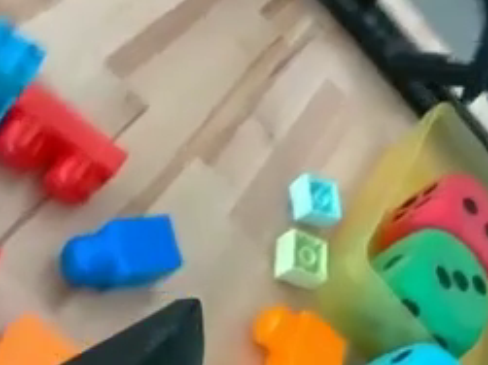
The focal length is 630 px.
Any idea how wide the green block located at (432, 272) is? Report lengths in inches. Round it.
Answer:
around 3 in
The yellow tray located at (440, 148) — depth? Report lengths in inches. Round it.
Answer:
around 27 in
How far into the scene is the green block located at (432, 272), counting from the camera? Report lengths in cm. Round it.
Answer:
around 44 cm
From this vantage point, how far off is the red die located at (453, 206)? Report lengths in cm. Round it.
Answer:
around 50 cm
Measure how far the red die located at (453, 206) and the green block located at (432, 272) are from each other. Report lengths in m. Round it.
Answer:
around 0.08 m
